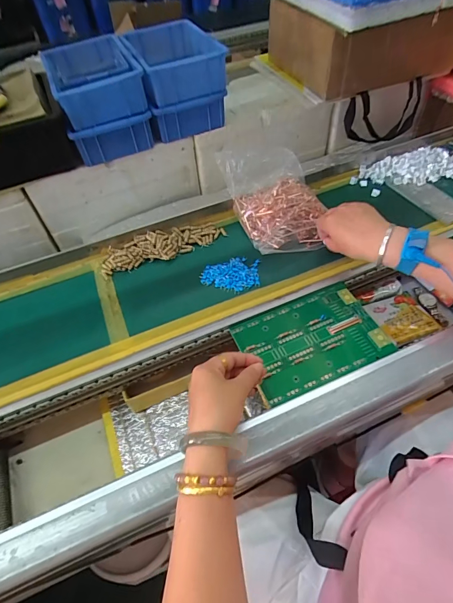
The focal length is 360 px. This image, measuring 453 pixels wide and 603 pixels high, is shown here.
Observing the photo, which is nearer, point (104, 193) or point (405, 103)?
point (104, 193)

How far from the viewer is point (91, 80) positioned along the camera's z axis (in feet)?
1.723

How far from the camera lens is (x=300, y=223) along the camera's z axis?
1.826ft

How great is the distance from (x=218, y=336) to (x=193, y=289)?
8.2 centimetres

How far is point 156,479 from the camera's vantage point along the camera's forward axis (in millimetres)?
369

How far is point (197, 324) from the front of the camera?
48.0 centimetres

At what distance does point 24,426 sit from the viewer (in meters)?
0.452

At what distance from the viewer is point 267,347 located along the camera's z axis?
46.3 cm

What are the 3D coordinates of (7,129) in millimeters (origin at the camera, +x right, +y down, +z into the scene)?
(-301, -237, 494)

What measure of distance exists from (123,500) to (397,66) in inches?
30.96

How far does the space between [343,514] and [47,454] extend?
397 millimetres

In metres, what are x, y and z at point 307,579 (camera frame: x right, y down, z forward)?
(0.088, 0.303, 0.391)

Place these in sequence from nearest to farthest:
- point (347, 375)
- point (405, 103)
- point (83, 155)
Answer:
point (347, 375) < point (83, 155) < point (405, 103)

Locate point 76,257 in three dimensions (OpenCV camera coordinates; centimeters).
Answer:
(-23.0, -6.7, 54.8)

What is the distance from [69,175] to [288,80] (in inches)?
18.16

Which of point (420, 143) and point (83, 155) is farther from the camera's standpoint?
point (420, 143)

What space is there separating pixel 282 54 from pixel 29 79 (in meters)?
0.456

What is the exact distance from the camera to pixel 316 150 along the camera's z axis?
761 mm

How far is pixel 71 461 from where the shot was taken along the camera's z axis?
0.495 m

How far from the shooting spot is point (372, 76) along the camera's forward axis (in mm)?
631

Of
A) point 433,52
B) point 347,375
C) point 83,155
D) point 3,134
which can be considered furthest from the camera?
point 433,52

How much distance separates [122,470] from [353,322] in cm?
35.9
